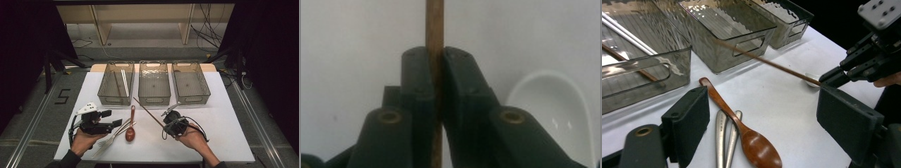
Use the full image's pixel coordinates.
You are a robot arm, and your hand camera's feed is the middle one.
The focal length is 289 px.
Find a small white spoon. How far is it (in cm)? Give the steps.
Pixel: (552, 110)
Endpoints: (521, 79), (592, 137)
Span in the image = sqrt((592 - 521)^2 + (137 - 79)^2) = 92 px
Real span: about 4.7 cm
Distance from the camera = focal length * real span / span in the image = 289 * 4.7 / 92 = 14.8 cm
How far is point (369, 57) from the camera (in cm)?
16.3
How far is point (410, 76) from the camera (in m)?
0.077
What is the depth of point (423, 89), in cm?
7.1
